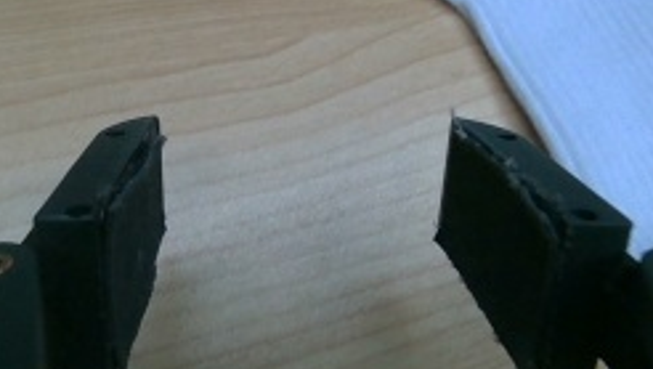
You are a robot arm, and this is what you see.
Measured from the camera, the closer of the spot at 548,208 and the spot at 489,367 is the spot at 548,208.
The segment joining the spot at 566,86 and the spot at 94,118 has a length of 0.119 metres.
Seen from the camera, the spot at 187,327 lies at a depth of 0.112 metres.
